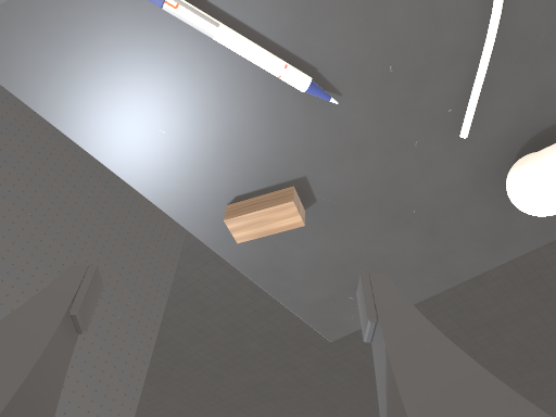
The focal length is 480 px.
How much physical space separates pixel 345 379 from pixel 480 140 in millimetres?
1446

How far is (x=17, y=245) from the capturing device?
0.687m

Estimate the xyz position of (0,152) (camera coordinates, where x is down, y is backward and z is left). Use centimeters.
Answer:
(-8.6, -74.4, 42.9)

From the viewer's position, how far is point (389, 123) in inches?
13.28

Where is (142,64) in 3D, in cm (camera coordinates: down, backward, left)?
(-9.5, -31.7, 8.9)

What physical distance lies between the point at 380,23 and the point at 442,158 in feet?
0.369

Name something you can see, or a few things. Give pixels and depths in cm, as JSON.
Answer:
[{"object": "block", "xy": [265, 215], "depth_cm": 37.1}, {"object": "pen", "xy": [242, 46], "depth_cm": 29.6}]

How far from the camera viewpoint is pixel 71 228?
776 millimetres

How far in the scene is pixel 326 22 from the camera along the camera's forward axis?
29.5 cm

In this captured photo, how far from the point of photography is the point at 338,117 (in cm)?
33.6

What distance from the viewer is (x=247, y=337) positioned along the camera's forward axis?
4.962 ft

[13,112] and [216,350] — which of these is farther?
[216,350]

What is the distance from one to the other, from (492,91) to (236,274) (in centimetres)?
107.6

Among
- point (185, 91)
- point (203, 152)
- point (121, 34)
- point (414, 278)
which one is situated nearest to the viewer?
point (121, 34)

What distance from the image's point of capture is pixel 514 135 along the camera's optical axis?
339mm

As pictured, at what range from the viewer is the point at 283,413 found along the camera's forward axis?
1.802m

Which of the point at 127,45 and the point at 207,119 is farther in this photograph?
the point at 207,119
